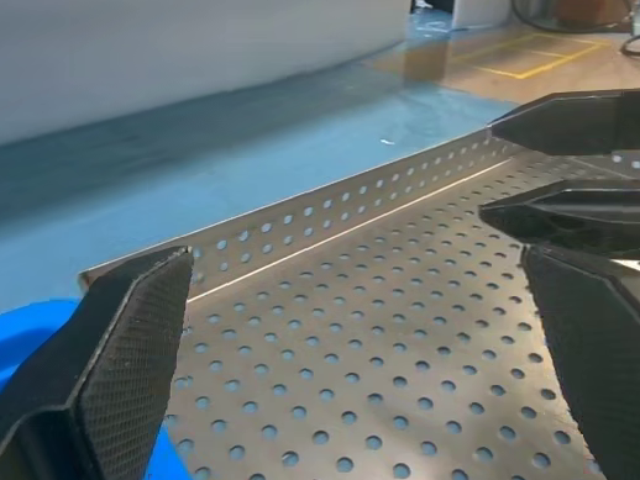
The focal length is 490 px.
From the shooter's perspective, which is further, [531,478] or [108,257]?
[108,257]

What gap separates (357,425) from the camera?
19.3 centimetres

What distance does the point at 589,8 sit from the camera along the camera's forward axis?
86.7 cm

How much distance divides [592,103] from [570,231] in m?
0.076

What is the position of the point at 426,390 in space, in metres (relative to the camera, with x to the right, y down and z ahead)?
(0.045, 0.063, 0.207)

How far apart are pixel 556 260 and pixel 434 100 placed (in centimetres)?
48.4

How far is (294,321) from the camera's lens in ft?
0.800

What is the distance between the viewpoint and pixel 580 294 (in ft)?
0.273

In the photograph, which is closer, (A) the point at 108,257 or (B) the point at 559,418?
(B) the point at 559,418

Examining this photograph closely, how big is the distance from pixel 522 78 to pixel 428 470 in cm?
57.2

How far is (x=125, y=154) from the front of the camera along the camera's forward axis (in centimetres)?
41.4

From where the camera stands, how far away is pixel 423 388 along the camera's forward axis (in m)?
0.208

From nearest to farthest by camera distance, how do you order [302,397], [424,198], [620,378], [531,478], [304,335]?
[620,378]
[531,478]
[302,397]
[304,335]
[424,198]

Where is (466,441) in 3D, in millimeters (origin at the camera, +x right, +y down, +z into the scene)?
(55, 76, 187)

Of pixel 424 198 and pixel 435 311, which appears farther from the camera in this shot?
pixel 424 198

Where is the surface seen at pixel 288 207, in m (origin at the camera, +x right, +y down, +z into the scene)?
(-0.019, -0.019, 0.287)

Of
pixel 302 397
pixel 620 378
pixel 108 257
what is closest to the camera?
pixel 620 378

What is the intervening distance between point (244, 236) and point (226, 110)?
279 millimetres

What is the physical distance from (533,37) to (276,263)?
2.519 feet

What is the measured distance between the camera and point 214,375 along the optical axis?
21.3 centimetres

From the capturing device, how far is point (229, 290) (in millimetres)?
263

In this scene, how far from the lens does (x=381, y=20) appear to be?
27.78 inches

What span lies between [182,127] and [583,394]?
44.7 centimetres
